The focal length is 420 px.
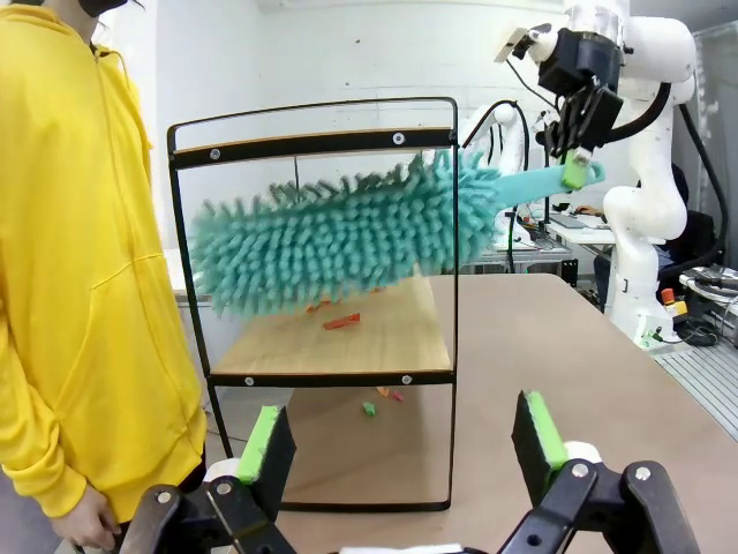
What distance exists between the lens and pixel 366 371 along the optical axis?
1.053 ft

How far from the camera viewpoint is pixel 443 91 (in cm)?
323.1

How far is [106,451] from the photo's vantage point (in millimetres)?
419

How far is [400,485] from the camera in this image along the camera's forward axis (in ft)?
1.325

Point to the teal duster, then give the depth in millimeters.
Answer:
[336,237], 312 millimeters

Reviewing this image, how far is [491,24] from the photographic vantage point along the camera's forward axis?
300.9 centimetres

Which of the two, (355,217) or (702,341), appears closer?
(355,217)

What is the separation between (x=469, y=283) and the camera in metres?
1.023

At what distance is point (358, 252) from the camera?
1.036ft

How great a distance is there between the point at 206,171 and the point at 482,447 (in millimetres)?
2233

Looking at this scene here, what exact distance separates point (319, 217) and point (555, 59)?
28.6cm

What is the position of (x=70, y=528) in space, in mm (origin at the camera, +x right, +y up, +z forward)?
(-342, -256, 320)

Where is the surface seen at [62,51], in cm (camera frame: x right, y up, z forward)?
(-36.4, 28.5, 31.6)

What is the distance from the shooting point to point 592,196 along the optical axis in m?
3.325

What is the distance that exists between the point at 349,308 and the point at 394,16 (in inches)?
139.58

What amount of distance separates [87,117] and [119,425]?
1.249 ft

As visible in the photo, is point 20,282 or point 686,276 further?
point 686,276

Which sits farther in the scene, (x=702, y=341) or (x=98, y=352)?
(x=702, y=341)
